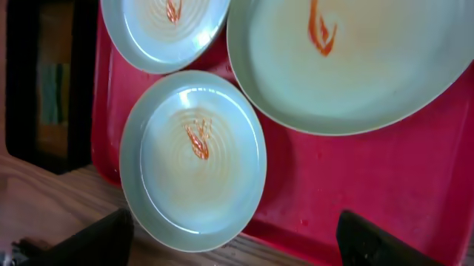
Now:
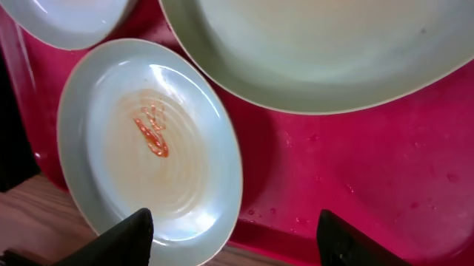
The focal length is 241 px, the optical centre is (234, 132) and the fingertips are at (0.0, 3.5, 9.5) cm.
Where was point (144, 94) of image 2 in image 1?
[199, 111]
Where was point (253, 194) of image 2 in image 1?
[269, 199]
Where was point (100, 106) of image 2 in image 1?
[161, 116]
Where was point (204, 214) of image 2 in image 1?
[226, 209]
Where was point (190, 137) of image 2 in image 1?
[228, 146]
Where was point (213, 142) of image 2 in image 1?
[245, 151]
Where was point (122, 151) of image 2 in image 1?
[170, 151]
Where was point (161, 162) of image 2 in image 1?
[200, 162]
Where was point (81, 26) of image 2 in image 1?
[163, 58]
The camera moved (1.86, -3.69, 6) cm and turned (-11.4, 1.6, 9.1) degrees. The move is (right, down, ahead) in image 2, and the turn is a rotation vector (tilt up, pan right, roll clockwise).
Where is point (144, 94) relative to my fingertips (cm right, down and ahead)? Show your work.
Same point in image 1: (199, 111)
Lens distortion: small
With the camera's turn undone = (199, 111) rotated by (11.4, -1.6, -9.1) degrees = (184, 68)
Disparity in x = 184 - 144 = 40 px
Pixels from centre = 184 - 234 = -50 px
Depth = (focal length · move right - pixels from centre · move ahead) / disparity = (241 · 1.86 - (-50) · 6) / 40 = (448.26 - (-300)) / 40 = 748.26 / 40 = 18.7 cm
Right of the camera = (x - centre x) · depth / focal length = (144 - 234) · 18.7 / 241 = -7.0 cm
Down from the camera = (y - centre y) · depth / focal length = (94 - 132) · 18.7 / 241 = -2.9 cm
Offset = (right, down, depth) - fingertips = (-7.0, -2.9, 18.7) - (0.0, 3.5, 9.5) = (-7.0, -6.4, 9.2) cm
Between the fingers? no
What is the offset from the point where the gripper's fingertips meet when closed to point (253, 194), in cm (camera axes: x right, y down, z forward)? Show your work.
Same point in image 1: (269, 199)
Lens distortion: small
With the camera's turn undone = (269, 199) rotated by (11.4, -1.6, -9.1) degrees = (267, 144)
Disparity in y = 144 - 194 = -50 px
Pixels from centre = 144 - 132 = 12 px
Depth = (focal length · move down - pixels from centre · move ahead) / disparity = (241 · (-3.69) - 12 · 6) / (-50) = (-889.29 - 72) / (-50) = -961.29 / (-50) = 19.2 cm
Right of the camera = (x - centre x) · depth / focal length = (253 - 234) · 19.2 / 241 = 1.5 cm
Down from the camera = (y - centre y) · depth / focal length = (194 - 132) · 19.2 / 241 = 4.9 cm
Offset = (right, down, depth) - fingertips = (1.5, 4.9, 19.2) - (0.0, 3.5, 9.5) = (1.5, 1.4, 9.7) cm
Between the fingers? no
